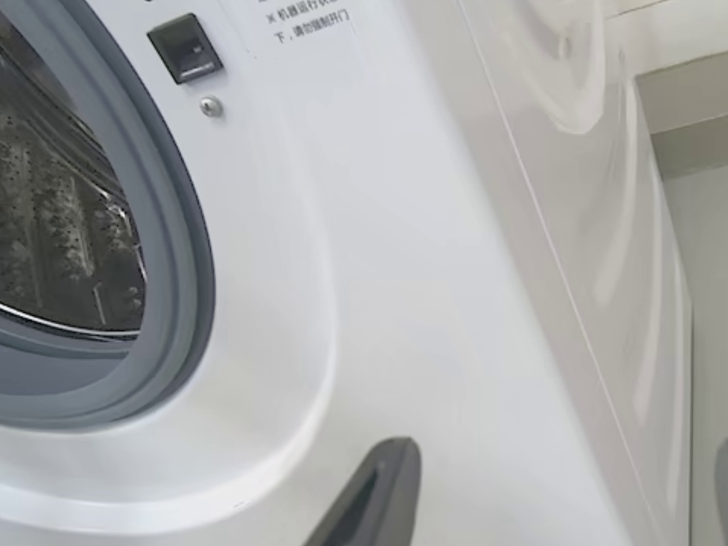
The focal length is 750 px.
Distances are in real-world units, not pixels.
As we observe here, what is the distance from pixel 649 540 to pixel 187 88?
1.097ft

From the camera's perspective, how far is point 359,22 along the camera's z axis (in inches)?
10.14

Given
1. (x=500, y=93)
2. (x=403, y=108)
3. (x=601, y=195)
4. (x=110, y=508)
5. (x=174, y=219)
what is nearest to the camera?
(x=403, y=108)

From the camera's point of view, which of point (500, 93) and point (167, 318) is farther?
point (167, 318)

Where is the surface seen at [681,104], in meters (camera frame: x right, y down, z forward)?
(0.417, -0.229, 0.940)

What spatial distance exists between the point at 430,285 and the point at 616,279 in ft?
0.54

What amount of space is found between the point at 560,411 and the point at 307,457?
0.14 m

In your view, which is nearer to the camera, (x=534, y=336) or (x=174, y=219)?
(x=534, y=336)

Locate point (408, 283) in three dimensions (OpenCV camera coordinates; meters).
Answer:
(0.019, 0.004, 0.316)

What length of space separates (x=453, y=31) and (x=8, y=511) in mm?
447

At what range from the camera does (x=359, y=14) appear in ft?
0.84

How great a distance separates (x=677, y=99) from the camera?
37.81 inches

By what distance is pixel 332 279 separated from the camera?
332 mm

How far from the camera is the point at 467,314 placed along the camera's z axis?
12.46 inches

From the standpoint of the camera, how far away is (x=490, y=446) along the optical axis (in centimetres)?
36.2

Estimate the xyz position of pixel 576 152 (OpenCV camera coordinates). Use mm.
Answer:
(114, -66, 394)

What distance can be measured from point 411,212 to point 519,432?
4.96 inches

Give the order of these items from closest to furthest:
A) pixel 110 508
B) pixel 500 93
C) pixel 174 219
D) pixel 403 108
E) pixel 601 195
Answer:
pixel 403 108 → pixel 500 93 → pixel 174 219 → pixel 601 195 → pixel 110 508

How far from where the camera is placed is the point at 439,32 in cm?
27.2

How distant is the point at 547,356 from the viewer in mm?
316

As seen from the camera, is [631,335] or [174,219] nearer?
[174,219]

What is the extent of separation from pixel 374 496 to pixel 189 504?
1.394 ft

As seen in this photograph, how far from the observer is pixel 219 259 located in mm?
372
